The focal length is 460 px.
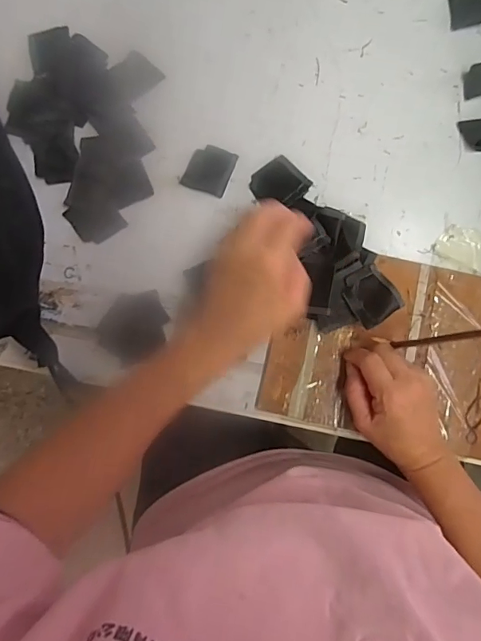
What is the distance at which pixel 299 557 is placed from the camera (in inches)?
11.94

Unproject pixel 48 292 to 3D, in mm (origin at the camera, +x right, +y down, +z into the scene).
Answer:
(-199, -33, 504)

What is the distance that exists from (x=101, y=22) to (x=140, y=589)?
55.7 centimetres

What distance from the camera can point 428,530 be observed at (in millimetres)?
347

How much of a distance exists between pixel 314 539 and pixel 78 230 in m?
0.376

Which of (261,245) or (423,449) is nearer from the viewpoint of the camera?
(261,245)

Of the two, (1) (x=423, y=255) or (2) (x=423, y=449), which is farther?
(1) (x=423, y=255)

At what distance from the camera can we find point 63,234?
19.86 inches

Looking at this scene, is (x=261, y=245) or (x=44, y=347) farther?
(x=44, y=347)

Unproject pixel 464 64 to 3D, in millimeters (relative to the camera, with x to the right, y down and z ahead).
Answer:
(256, -293, 477)

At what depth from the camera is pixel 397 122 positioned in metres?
0.480

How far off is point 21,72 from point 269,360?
1.395 ft

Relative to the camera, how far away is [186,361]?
0.365m

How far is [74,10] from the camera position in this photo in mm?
515

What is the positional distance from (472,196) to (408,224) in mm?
80

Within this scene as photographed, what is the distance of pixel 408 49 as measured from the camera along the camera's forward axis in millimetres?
486

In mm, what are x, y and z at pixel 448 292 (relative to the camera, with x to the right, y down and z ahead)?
(212, -30, 454)

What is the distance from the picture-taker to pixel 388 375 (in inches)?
15.87

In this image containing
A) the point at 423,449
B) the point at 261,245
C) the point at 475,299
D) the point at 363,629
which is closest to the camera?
the point at 363,629

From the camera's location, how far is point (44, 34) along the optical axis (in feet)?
1.680

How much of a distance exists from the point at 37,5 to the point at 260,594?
0.622 metres

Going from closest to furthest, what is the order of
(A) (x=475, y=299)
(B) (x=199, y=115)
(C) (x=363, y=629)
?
(C) (x=363, y=629), (A) (x=475, y=299), (B) (x=199, y=115)

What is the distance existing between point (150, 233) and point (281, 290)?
0.673 ft
